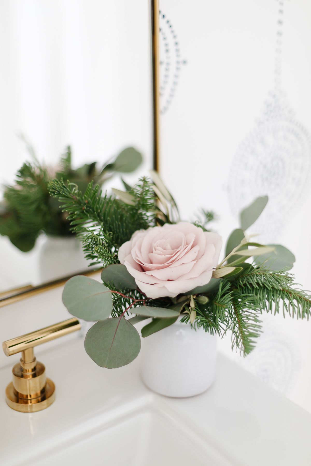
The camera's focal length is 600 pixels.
Work out how far the brass faucet base is from the camera's viewpoint.
[A] 173 mm
[B] 335 mm
[C] 1255 mm
[D] 648 mm
Answer:
[D]
What's the range from the camera to the spot at column 85, row 121?
[A] 721 mm
[B] 1013 mm
[C] 2001 mm
[D] 1424 mm
Answer:
[A]
How far back from the lens is the white vase at column 178, row 361?
[A] 1174 mm
[B] 631 mm
Answer:
[B]
checking depth order, the spot at column 198, row 69 or the eucalyptus leaf at column 113, row 342 nearer the camera?
[A] the eucalyptus leaf at column 113, row 342
[B] the spot at column 198, row 69
Answer:
[A]
